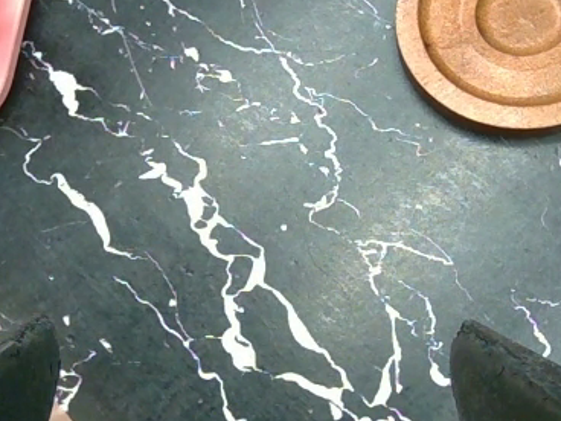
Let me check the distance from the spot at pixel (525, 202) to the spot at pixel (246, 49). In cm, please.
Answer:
It comes to 14.7 cm.
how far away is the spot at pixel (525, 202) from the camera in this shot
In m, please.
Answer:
The camera is 0.280 m from the spot at pixel (525, 202).
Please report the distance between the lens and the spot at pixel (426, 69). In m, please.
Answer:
That's 0.294 m.
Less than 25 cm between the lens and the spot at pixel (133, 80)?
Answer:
no
